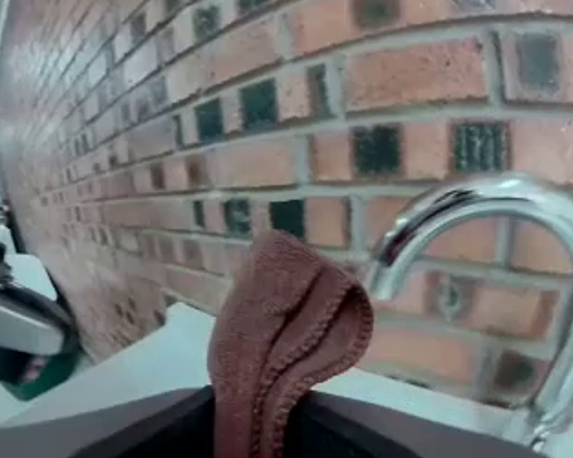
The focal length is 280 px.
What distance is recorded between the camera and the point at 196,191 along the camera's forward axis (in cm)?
37.0

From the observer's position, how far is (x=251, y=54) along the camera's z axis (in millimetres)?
266

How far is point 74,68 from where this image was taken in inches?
20.36

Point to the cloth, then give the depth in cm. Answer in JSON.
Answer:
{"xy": [271, 396], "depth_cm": 8.4}

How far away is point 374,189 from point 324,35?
0.14 meters

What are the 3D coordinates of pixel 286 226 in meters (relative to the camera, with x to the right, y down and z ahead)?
(0.000, -0.003, 0.299)

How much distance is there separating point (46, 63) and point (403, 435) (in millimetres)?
1148

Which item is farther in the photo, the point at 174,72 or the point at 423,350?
the point at 174,72

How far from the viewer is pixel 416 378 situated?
255 mm

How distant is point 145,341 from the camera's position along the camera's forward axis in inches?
16.14

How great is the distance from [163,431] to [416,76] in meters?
0.26

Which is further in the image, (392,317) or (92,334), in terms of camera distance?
(92,334)

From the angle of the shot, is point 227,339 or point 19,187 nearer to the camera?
point 227,339

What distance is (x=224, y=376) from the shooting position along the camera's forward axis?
0.09m

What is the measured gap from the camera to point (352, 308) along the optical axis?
0.10m

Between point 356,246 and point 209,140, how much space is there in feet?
0.71

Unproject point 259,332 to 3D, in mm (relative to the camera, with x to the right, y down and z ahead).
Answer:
(-9, 36, 91)

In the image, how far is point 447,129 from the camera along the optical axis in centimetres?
19.4
